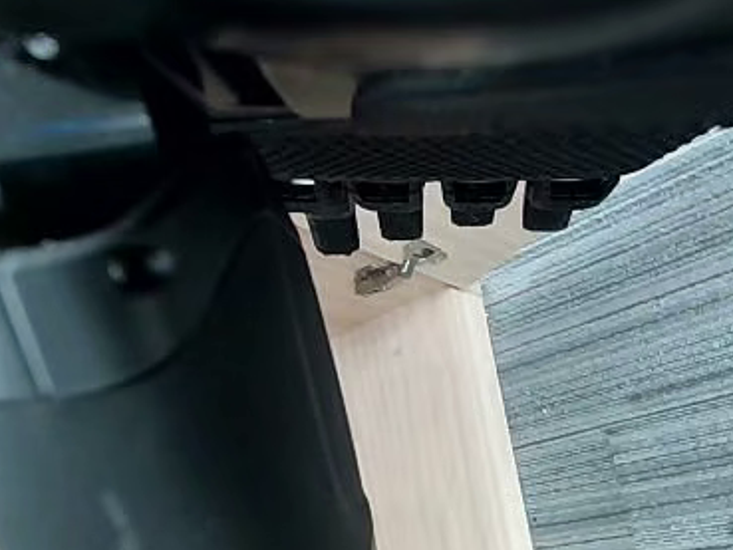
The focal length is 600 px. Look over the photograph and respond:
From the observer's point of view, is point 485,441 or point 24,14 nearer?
point 24,14

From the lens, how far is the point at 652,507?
0.543 metres

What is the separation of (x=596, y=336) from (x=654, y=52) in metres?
0.621

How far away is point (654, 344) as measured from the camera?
580 millimetres

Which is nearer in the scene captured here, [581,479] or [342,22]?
[342,22]

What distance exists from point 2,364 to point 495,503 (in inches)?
24.65

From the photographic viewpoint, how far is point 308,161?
0.080 metres

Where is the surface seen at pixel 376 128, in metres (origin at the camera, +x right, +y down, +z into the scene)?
(0.001, -0.015, 0.068)

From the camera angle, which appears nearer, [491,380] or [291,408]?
[291,408]

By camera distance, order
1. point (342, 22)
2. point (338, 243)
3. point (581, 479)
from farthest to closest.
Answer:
point (581, 479)
point (338, 243)
point (342, 22)

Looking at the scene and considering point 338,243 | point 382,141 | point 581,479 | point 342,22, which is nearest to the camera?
point 342,22

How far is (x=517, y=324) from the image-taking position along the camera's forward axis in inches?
27.55

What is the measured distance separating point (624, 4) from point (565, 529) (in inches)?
25.77

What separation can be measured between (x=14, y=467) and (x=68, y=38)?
37mm

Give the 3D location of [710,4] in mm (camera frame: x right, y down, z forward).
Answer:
(29, -22, 50)

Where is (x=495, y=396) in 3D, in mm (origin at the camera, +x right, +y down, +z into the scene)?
(147, 138, 666)

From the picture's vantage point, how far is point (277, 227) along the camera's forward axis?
6.9 cm

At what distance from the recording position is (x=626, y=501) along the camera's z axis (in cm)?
56.2

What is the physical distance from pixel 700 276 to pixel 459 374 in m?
0.272

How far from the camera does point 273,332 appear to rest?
0.208 feet

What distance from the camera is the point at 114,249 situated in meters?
0.052

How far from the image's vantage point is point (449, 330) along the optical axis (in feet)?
2.254

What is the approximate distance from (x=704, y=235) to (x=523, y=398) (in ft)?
0.854
